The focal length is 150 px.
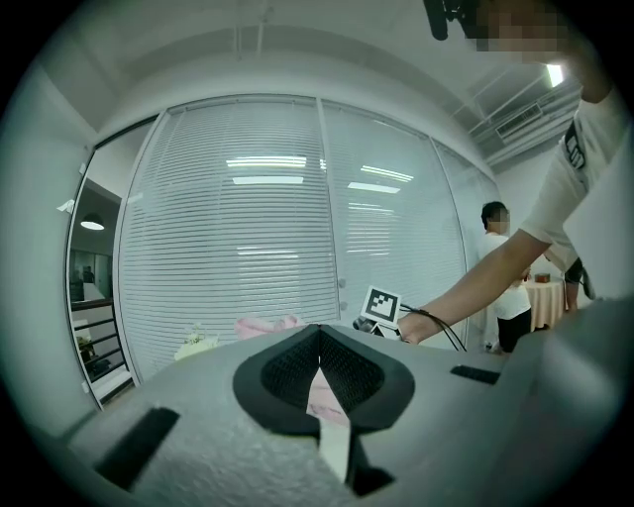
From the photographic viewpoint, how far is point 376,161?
0.80 meters

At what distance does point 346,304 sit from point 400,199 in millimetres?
683

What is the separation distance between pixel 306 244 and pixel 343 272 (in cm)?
20.9

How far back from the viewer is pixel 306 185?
2.213 ft

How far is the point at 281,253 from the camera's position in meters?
0.61

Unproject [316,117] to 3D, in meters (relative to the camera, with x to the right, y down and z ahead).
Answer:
(-0.007, -0.849, 0.749)

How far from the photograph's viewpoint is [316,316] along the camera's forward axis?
0.61 meters

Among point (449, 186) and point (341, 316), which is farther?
point (449, 186)

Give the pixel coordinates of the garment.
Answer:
(264,324)

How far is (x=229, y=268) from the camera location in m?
0.56

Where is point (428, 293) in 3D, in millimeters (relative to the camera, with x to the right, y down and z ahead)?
(676, 254, 774)

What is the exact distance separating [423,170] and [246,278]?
53.04 inches

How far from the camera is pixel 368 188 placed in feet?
2.48

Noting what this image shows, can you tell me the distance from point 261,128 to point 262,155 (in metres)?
0.22

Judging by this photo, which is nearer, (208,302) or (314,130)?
(208,302)

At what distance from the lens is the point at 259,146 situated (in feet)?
2.13

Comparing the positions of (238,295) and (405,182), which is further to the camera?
(405,182)

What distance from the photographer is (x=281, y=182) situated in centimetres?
65.0
